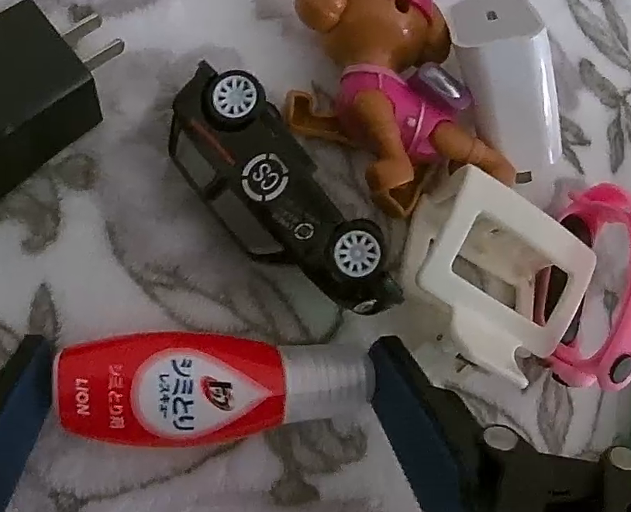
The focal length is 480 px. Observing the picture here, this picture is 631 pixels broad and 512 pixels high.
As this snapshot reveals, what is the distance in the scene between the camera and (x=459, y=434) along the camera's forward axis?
82mm

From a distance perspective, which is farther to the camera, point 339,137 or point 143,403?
point 339,137

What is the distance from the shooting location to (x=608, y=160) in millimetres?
170

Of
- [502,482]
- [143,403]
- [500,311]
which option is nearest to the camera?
[502,482]

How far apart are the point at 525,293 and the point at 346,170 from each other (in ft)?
0.215

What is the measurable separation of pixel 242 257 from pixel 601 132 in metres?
0.159

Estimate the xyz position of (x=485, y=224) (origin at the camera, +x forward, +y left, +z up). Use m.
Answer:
(0.121, -0.045, 0.007)

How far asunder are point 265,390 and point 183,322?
3.2cm

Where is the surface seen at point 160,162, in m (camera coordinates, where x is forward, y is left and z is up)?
(0.124, 0.042, 0.026)

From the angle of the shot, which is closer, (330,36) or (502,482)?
(502,482)

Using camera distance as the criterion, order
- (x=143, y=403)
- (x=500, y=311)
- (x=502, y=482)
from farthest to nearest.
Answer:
1. (x=500, y=311)
2. (x=143, y=403)
3. (x=502, y=482)

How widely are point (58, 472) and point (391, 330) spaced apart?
98 mm

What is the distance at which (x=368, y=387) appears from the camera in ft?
0.366

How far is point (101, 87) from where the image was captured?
4.85 inches

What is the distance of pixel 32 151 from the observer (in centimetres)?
10.4

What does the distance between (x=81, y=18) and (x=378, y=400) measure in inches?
5.59

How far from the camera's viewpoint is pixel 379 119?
4.57 inches

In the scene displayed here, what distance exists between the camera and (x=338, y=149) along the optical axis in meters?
0.138

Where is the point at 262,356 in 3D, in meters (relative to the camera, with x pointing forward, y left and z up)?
(0.104, 0.011, -0.022)

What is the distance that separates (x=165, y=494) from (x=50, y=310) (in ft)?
0.190

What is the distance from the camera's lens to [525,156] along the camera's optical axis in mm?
128

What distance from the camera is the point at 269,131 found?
100 mm

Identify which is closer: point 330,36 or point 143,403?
point 143,403
